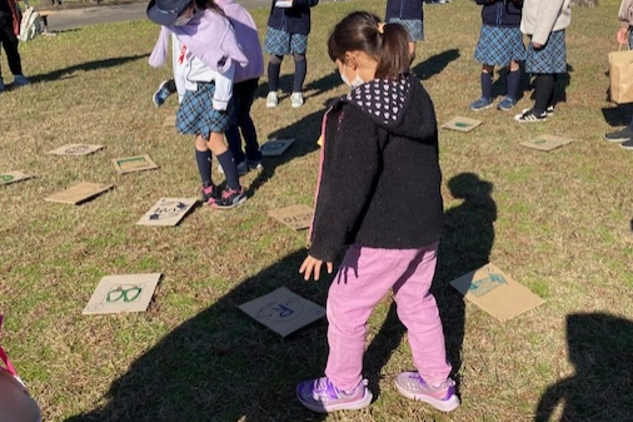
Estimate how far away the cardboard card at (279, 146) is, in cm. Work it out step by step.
Endpoints: (260, 145), (290, 145)
Actual span ≈ 26.6 cm
Span in pixels = 290 − 260 = 30 px
Focal length ≈ 630 px
Depth = focal length × actual span ÷ span in pixels = 630 × 26.6 ÷ 30 = 558.6 cm
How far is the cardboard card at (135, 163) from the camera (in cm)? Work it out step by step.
Endpoints: (114, 168), (155, 162)
Actual span ≈ 33.8 cm
Span in pixels = √((155 − 114)² + (168 − 162)²) = 41 px
Depth = focal length × actual span ÷ span in pixels = 630 × 33.8 ÷ 41 = 519.4 cm
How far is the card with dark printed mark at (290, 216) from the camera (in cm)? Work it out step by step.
Endpoints: (268, 213), (313, 213)
Actual span ≈ 29.5 cm
Span in pixels = 313 − 268 = 45 px
Depth = focal length × actual span ÷ span in pixels = 630 × 29.5 ÷ 45 = 413.0 cm
